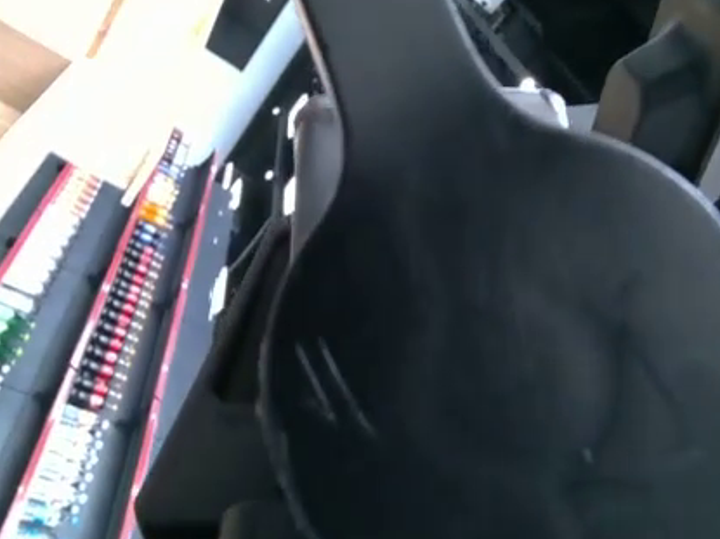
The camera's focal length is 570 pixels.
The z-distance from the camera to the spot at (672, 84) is 8.0 in.
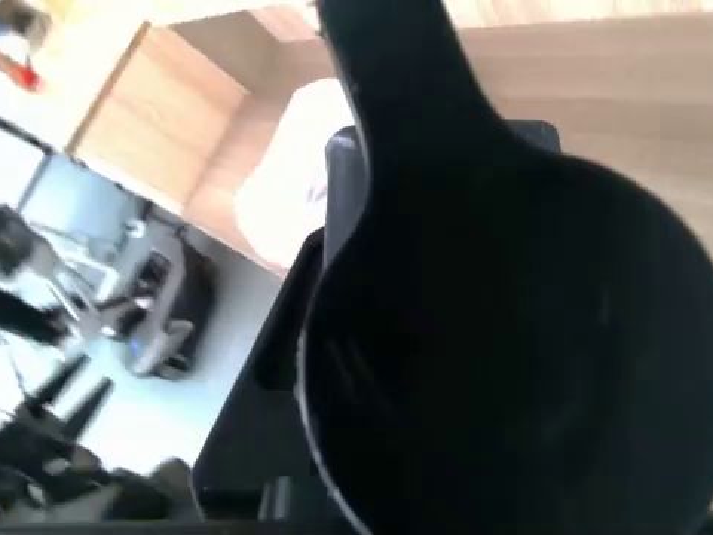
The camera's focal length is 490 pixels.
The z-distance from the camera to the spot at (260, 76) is 44.1 in.
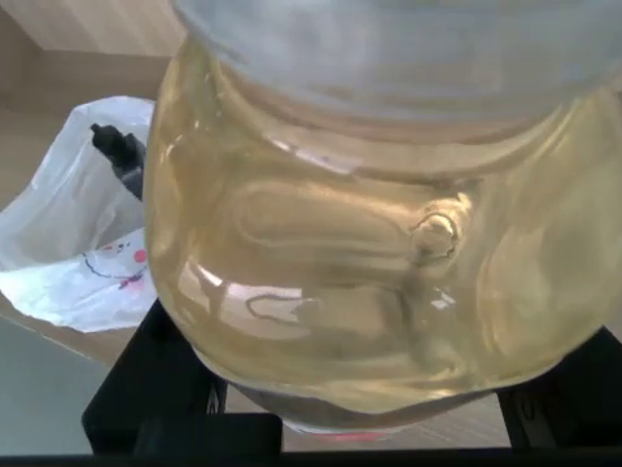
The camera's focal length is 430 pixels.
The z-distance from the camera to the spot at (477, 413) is 14.4 in.
